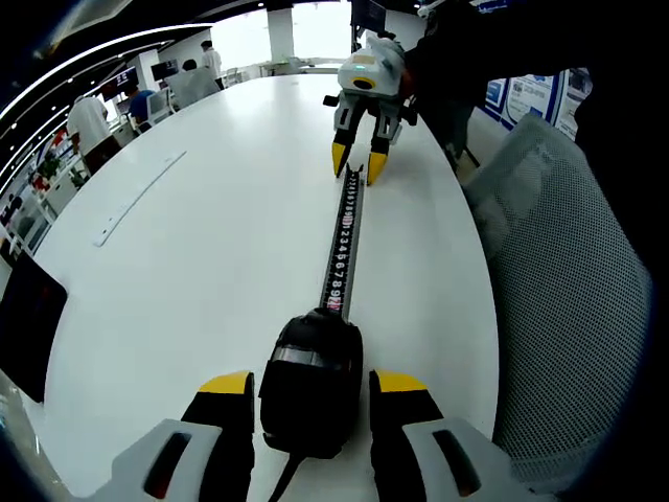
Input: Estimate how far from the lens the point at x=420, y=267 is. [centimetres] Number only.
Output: 21.6
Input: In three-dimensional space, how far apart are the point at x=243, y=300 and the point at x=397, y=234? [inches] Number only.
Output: 7.0
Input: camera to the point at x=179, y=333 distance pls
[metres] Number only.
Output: 0.175
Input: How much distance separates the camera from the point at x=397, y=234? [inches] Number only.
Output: 9.5
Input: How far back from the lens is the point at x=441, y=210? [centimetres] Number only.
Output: 26.7
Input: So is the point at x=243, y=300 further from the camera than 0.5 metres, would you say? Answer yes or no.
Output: no
